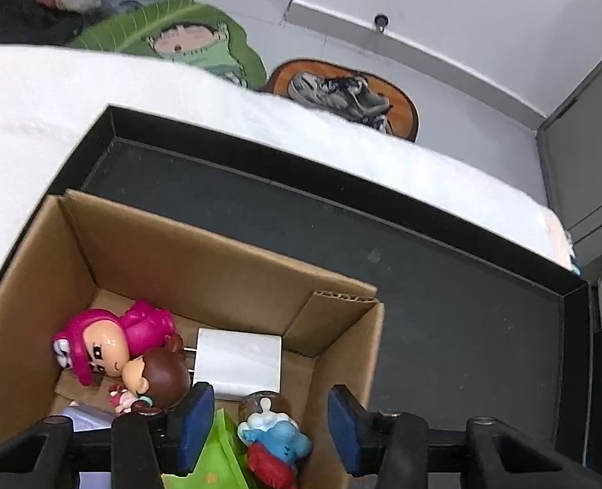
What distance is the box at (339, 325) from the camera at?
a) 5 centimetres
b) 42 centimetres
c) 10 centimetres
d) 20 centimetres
d) 20 centimetres
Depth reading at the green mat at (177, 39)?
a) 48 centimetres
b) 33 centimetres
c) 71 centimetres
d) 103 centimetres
d) 103 centimetres
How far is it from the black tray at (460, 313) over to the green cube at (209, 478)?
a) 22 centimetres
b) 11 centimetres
a) 22 centimetres
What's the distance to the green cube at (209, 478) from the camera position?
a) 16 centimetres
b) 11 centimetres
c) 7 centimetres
a) 16 centimetres
